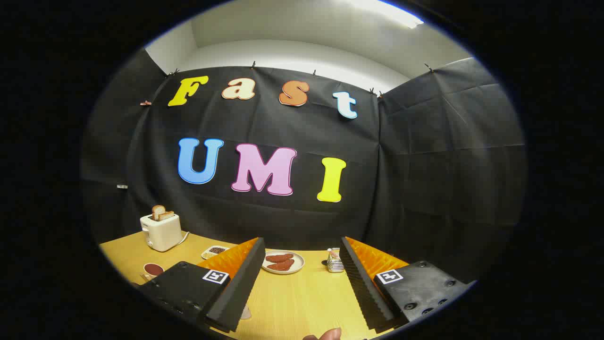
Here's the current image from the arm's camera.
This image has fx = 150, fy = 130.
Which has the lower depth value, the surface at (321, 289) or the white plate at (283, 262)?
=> The surface at (321, 289)
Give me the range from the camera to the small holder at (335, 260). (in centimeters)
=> About 50.1 centimeters
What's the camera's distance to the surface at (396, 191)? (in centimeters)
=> About 80.1 centimeters
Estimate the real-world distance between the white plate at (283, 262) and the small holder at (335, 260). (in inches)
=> About 8.4 inches
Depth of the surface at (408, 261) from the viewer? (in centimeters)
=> About 55.9 centimeters
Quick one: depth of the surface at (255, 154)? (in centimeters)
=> About 81.0 centimeters
